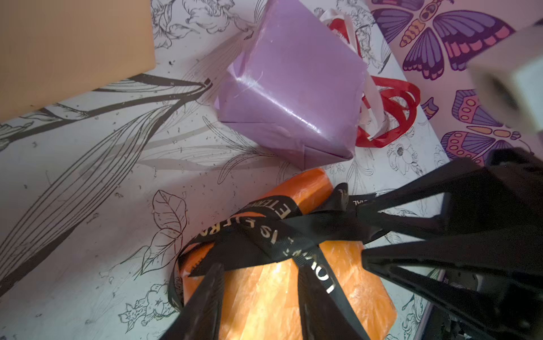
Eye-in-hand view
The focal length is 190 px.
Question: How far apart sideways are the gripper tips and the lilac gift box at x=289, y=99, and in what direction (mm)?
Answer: Roughly 24 millimetres right.

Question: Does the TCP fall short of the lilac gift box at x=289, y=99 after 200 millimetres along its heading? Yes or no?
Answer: No

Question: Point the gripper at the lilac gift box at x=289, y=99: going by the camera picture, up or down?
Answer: It's up.

